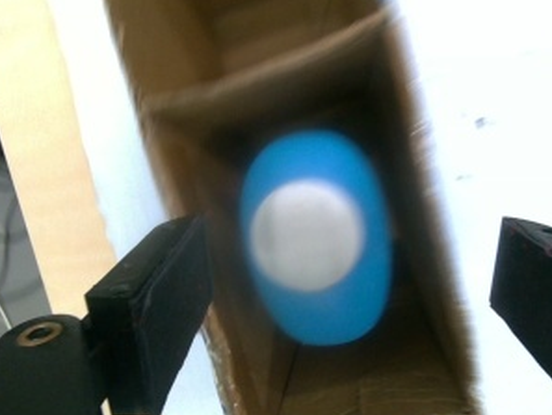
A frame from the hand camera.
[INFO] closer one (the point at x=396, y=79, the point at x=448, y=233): The point at x=396, y=79
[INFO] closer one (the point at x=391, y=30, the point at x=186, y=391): The point at x=391, y=30
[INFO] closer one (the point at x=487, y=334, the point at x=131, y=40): The point at x=131, y=40
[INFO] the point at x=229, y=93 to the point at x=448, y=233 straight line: 21 centimeters
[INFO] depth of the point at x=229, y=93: 18 centimeters
